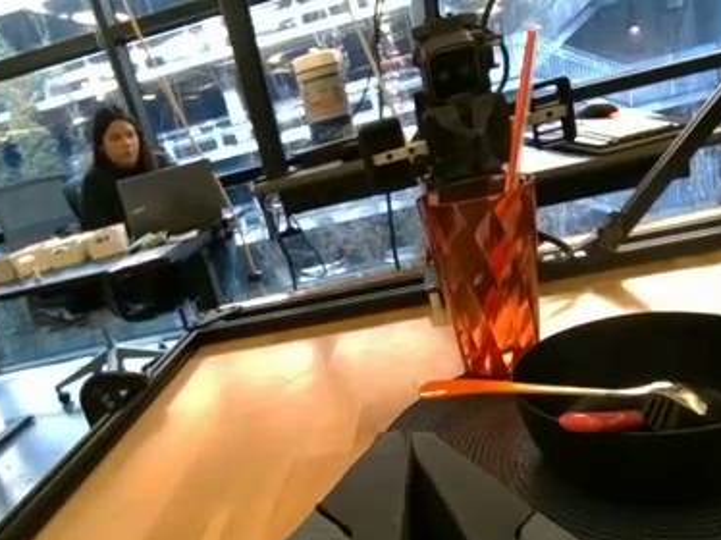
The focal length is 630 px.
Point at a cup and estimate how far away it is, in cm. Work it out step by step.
Position in the image: (482, 232)
Edge pixels: (439, 280), (537, 276)
Size in the image = sqrt((537 - 439)^2 + (280 - 276)^2) = 98 px
Actual size: about 7.7 cm
Depth = focal length * actual size / size in the image = 630 * 7.7 / 98 = 49.5 cm
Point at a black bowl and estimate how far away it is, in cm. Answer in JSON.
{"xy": [693, 463], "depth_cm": 31.9}
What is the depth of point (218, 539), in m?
0.423
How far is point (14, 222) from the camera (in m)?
2.968
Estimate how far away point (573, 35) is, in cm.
301.8
